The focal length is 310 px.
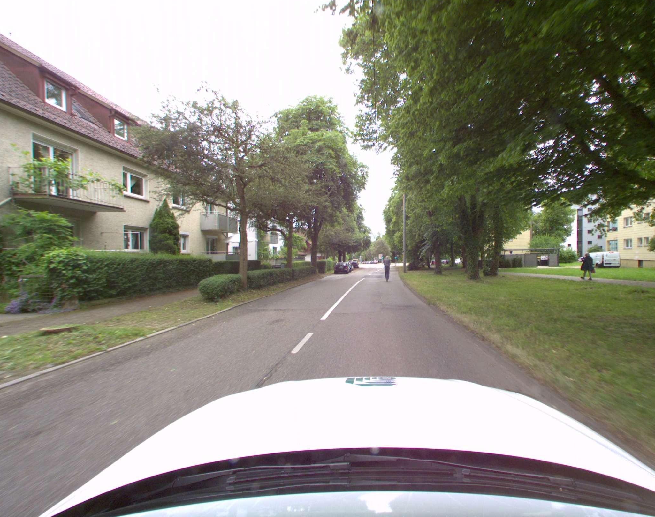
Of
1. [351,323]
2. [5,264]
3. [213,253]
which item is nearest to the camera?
[351,323]

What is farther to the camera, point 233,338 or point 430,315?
point 430,315

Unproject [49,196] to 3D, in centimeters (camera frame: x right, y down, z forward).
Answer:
(-932, -207, 1189)

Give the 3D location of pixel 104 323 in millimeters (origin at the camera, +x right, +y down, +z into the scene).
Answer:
(-5340, 1574, 8339)

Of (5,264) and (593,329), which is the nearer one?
(593,329)

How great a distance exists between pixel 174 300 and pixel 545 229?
8207 cm

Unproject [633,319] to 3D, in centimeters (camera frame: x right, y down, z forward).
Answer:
(710, 141, 632)

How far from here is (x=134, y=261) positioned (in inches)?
514

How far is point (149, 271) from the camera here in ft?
46.7

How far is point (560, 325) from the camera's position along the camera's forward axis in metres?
5.92

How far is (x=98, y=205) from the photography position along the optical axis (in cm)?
1391

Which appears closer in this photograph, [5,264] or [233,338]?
[233,338]

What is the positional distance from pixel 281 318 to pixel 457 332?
4557 mm

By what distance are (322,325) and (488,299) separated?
6431 mm

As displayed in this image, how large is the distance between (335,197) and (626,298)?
22765 mm

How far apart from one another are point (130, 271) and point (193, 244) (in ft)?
35.1

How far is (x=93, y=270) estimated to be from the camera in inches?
440

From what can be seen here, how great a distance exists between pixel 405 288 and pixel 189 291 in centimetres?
1110

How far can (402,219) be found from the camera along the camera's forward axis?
4003cm

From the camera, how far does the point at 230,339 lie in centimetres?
656

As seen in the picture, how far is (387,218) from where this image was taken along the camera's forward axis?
5106 centimetres

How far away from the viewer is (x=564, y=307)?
8556 mm

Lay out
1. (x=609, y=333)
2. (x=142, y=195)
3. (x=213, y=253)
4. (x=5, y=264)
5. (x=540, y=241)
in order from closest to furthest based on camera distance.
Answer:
(x=609, y=333)
(x=5, y=264)
(x=142, y=195)
(x=213, y=253)
(x=540, y=241)
